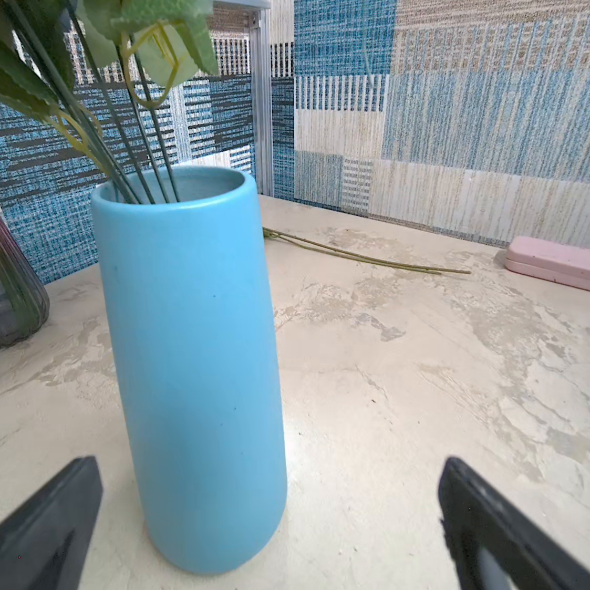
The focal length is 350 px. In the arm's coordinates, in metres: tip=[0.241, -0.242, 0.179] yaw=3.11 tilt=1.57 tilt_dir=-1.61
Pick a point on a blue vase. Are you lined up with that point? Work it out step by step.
Blue vase: pixel (196, 363)
Spot straight below the gripper: below the picture
Offset right in the picture ~ -0.029 m
Offset up in the picture ~ 0.061 m
Picture right, in the arm's axes = (cos(yaw), sin(yaw)) = (cos(3.11), sin(3.11)) = (-1.000, 0.032)
Picture up, in the arm's axes = (-sin(yaw), cos(yaw)) = (-0.032, -1.000)
Move = offset right * picture right + offset up * picture up = -0.029 * (-1.000, 0.032) + 0.061 * (-0.032, -1.000) = (0.027, -0.062) m
Target = tip + move = (0.241, -0.242) + (0.027, -0.062) = (0.268, -0.304) m
Distance to move = sqrt(0.027**2 + (-0.062)**2) = 0.068 m
Lined up (within 0.02 m)? 0.068 >= 0.02, so no
